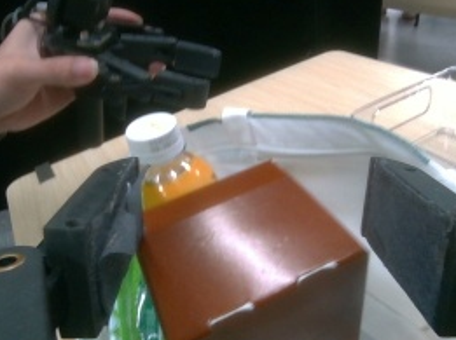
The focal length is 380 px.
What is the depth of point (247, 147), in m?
0.299
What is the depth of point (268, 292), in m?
0.103
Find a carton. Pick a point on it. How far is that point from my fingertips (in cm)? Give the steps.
Where the fingertips would meet: at (250, 180), depth ≈ 11.2 cm
Carton: at (247, 265), depth ≈ 11.1 cm
Ahead = object depth − fingertip depth = 11.1 − 11.2 = -0.1 cm
Right of the fingertips ≈ -0.1 cm
Down from the fingertips ≈ 2.5 cm
Straight-line distance = √(ahead² + right² + down²) = √((-0.1)² + (-0.1)² + 2.5²) = 2.5 cm
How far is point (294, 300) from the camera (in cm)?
10.6
